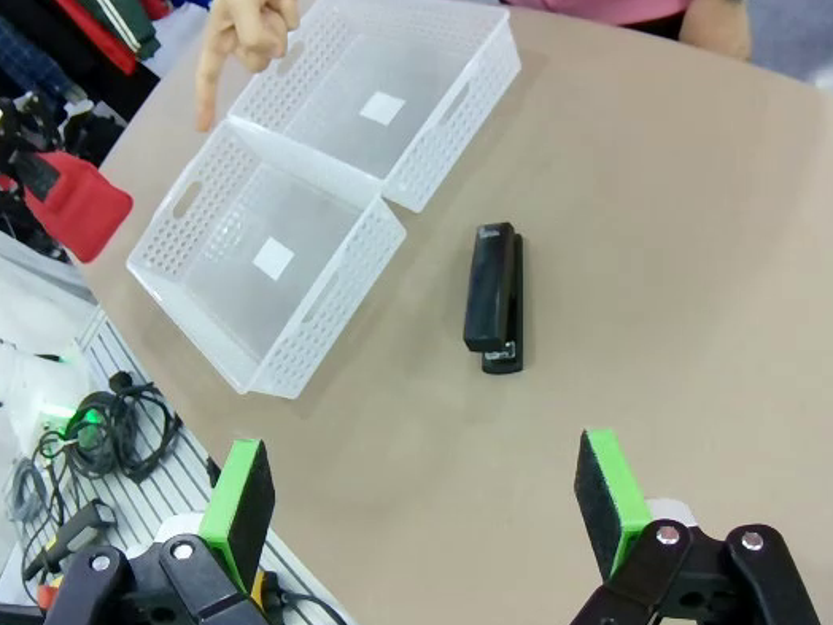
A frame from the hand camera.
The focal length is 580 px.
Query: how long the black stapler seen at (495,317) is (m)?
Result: 0.118
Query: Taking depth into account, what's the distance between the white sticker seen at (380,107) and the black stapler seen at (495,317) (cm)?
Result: 33.0
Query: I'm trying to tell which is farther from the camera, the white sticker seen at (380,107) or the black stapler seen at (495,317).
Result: white sticker
